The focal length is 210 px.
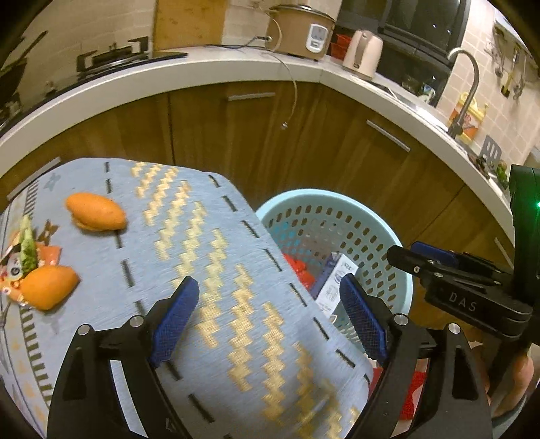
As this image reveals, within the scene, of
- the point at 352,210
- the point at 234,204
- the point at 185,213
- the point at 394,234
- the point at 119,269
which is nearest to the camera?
the point at 119,269

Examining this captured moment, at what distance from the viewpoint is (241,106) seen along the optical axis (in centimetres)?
43.2

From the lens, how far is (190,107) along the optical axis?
13.62 inches

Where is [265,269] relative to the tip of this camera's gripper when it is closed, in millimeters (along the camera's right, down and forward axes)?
(-3, 6, 49)

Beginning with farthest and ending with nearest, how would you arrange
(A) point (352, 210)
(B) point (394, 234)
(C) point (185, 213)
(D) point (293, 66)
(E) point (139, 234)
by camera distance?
1. (D) point (293, 66)
2. (A) point (352, 210)
3. (B) point (394, 234)
4. (C) point (185, 213)
5. (E) point (139, 234)

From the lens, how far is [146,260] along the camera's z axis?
0.500 ft

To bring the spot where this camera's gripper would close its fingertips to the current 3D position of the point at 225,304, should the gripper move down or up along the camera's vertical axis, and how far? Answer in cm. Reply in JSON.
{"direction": "down", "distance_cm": 2.7}

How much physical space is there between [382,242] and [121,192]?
40.4 cm

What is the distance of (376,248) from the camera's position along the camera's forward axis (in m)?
0.35

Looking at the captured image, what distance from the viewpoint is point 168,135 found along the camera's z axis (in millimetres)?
358

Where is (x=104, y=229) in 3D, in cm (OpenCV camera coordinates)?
(-15.7, 0.5, 15.1)

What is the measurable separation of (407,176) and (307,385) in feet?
1.83

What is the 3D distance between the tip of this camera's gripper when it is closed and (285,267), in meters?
0.07

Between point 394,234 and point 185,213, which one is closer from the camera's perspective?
point 185,213

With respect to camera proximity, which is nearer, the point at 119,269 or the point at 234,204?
the point at 119,269

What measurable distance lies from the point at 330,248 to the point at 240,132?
0.36 metres

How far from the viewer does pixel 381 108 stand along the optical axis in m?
0.42

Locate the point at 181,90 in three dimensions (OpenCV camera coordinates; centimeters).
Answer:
(-16.4, -24.8, 30.3)

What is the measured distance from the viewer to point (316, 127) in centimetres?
62.5

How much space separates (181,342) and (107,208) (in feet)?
0.44

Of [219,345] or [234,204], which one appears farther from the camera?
[234,204]

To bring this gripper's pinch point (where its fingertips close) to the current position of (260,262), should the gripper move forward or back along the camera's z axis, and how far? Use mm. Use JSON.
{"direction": "forward", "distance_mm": 52}

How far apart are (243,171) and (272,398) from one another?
59.4 centimetres

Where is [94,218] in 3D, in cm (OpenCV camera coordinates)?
(-16.1, -0.5, 14.0)

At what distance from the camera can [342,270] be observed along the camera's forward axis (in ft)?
1.25

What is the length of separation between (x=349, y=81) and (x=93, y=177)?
2.003 ft

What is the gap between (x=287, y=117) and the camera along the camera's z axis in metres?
0.57
